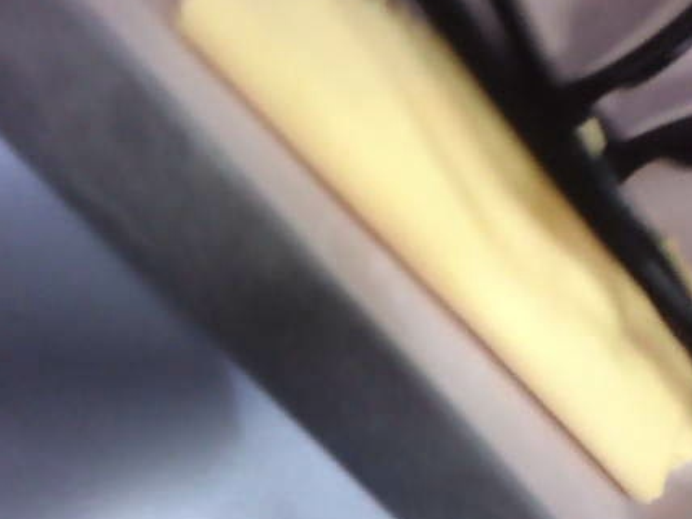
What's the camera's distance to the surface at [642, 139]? roughly 0.130 metres
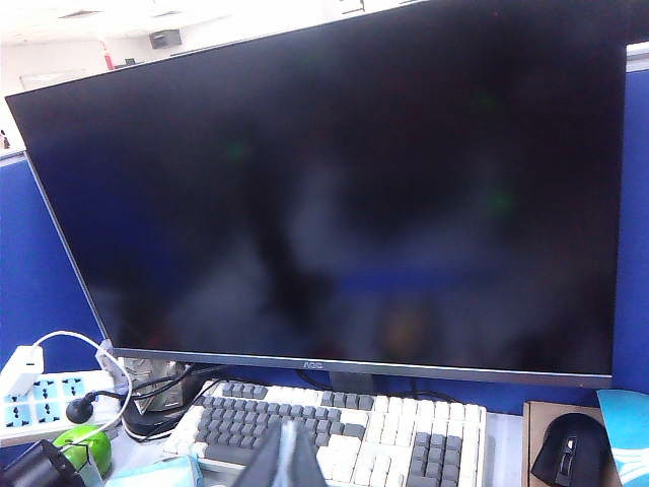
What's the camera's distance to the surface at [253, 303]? roughly 0.539 metres
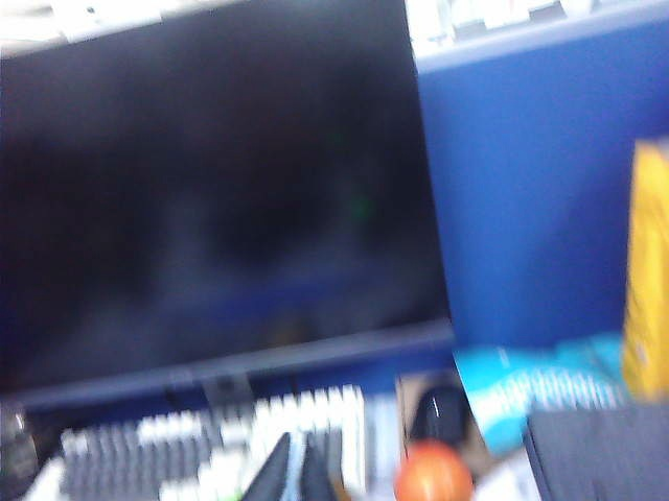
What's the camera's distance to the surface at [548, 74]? roughly 0.503 metres
